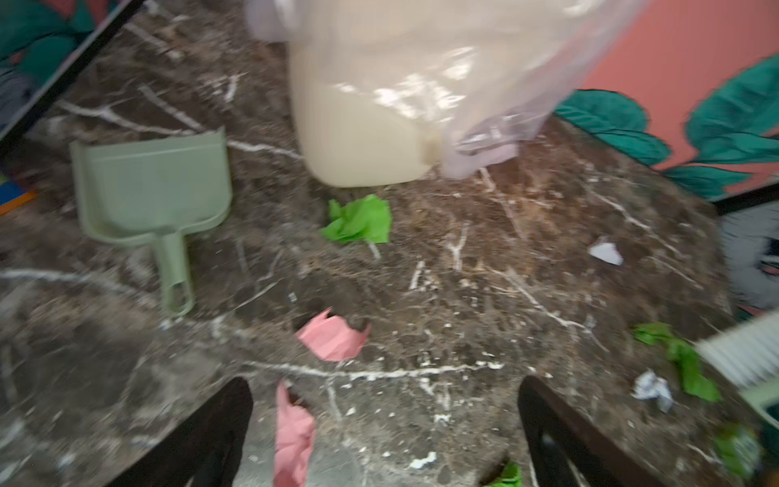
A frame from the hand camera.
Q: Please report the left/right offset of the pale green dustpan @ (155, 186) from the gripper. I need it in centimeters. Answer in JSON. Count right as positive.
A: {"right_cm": -23}
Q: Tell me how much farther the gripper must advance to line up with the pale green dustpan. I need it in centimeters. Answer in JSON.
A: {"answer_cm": 22}
